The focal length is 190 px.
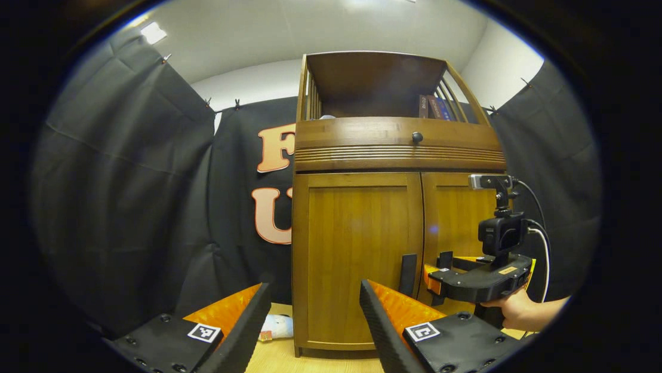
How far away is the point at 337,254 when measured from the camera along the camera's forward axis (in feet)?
1.220

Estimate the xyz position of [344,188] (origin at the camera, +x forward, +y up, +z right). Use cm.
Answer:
(40.1, -0.5, 2.8)

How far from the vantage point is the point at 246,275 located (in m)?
0.861

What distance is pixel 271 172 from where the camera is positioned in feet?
3.107

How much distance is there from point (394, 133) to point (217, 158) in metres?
0.984

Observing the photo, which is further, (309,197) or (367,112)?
(367,112)

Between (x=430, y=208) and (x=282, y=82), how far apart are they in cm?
196.8

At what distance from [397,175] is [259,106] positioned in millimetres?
1098

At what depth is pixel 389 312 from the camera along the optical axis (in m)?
0.088

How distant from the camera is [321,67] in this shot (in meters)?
0.671

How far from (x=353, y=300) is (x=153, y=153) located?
952 millimetres

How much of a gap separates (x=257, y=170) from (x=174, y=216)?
51.3cm

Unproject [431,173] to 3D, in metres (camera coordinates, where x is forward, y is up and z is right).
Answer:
(0.390, 0.036, 0.227)

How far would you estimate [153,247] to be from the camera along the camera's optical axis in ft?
1.604

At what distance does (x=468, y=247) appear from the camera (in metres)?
0.333

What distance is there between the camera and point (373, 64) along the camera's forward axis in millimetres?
638

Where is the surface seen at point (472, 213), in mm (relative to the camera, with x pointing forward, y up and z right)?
(349, -63, 329)

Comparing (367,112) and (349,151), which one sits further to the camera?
(367,112)

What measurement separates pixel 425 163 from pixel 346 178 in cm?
18.8

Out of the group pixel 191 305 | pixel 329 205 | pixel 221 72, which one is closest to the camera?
pixel 329 205

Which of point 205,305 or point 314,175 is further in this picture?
point 205,305

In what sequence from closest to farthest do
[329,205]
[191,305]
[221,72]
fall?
1. [329,205]
2. [191,305]
3. [221,72]

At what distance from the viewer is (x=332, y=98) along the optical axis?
0.878 metres
